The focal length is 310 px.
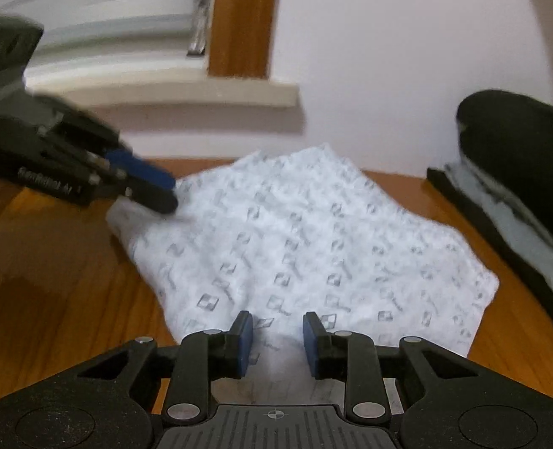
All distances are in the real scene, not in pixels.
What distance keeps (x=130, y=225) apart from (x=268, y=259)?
118mm

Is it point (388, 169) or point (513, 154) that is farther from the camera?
point (388, 169)

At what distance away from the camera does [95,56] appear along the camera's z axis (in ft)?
1.348

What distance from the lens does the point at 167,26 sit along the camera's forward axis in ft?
1.300

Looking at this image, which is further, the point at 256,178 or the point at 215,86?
the point at 215,86

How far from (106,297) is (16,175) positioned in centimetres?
11.0

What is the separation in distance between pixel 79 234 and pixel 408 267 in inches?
11.18

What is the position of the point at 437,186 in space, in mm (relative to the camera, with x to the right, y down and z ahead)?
(258, -64, 465)

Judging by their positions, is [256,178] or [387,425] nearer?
[387,425]

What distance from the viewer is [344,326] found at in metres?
0.158

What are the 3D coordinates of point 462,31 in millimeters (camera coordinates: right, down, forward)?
(286, -309, 367)

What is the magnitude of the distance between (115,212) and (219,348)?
0.676 ft

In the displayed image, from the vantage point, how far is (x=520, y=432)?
0.134 ft

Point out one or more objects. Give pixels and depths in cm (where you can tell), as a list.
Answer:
- shirt (304, 249): 20.9 cm
- window sill (185, 88)
- wooden table (38, 299): 18.6 cm

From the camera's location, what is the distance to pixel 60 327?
172 millimetres

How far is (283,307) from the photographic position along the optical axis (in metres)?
0.166

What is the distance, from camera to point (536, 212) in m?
0.307

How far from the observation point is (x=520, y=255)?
11.74 inches
